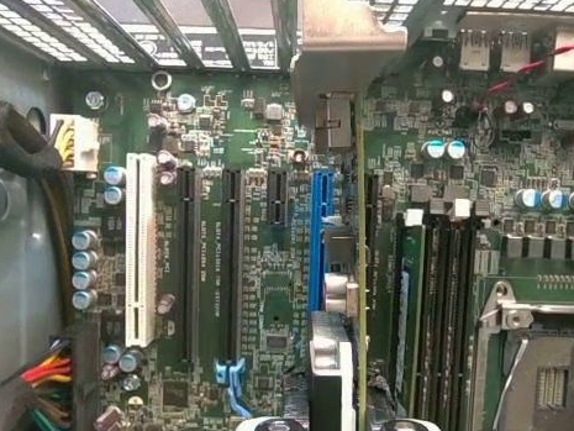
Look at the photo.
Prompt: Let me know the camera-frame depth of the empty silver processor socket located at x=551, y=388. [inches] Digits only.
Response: 9.0

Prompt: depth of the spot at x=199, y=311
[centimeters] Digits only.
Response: 23.0

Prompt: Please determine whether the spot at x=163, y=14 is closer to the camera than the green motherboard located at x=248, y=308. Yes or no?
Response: Yes.

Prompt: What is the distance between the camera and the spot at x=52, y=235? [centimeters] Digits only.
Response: 22.5

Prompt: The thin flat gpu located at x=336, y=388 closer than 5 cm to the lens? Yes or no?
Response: No.

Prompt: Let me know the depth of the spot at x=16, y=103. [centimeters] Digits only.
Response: 19.8

